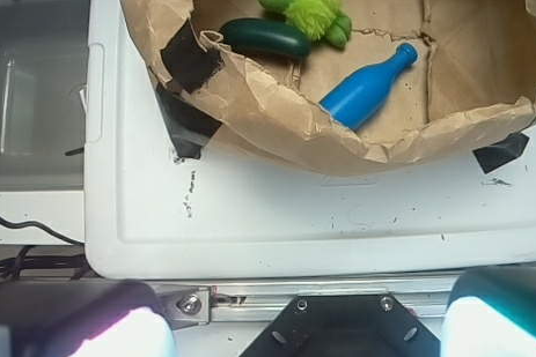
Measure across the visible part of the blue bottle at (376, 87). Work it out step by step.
Physical span ≈ 2.9 cm
Endpoints: (360, 69), (386, 98)
Span in the image = √((386 − 360)² + (98 − 69)²) = 39 px
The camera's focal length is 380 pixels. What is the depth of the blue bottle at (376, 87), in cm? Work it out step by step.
Depth = focal length × physical span / span in the image = 380 × 2.9 / 39 = 28.3 cm
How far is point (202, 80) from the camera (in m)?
0.181
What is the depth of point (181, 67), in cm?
18.1
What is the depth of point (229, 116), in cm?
18.4
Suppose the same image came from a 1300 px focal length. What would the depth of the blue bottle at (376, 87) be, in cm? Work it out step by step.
Depth = focal length × physical span / span in the image = 1300 × 2.9 / 39 = 96.7 cm
